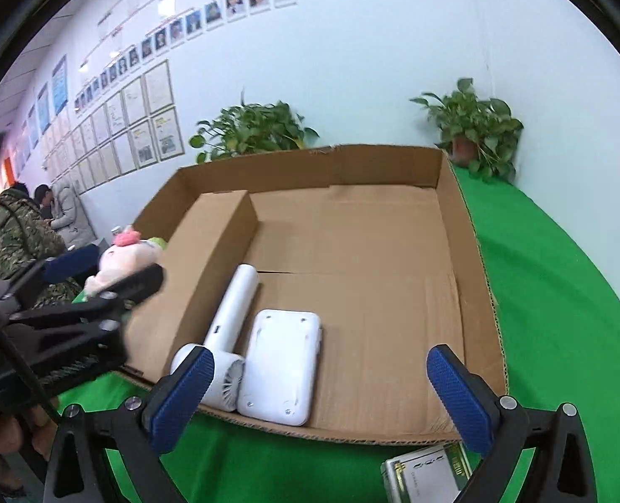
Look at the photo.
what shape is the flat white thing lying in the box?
it's a rectangle with rounded corners.
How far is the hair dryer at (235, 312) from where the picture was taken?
Around 9.9 in.
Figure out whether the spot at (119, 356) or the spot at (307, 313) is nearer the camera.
The spot at (119, 356).
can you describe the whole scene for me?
an open cardboard box sits on a green-covered surface with a white hair dryer and a flat white object inside it. two leafy potted plants stand behind it near a pale wall hung with framed papers and photos. black gripper parts with blue pads show along the front and left, and there are people in the background on the left.
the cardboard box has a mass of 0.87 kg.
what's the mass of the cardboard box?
the cardboard box has a mass of 0.87 kg.
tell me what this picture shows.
a gripper's view of an open cardboard box on a green cloth, holding a couple of white items, with plants and a wall of framed papers behind.
